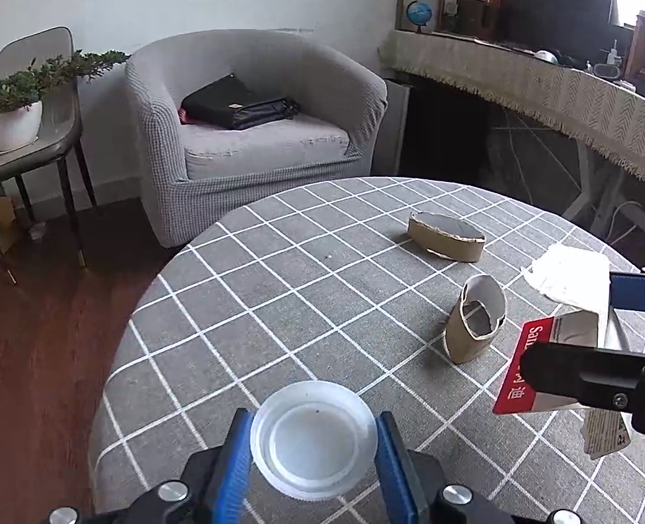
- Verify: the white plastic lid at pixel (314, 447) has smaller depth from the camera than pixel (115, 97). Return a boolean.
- true
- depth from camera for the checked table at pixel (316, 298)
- 234 mm
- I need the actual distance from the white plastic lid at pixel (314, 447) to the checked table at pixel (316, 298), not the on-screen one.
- 128 mm
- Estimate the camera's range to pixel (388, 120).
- 1549 mm
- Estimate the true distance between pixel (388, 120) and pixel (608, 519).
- 1617 mm
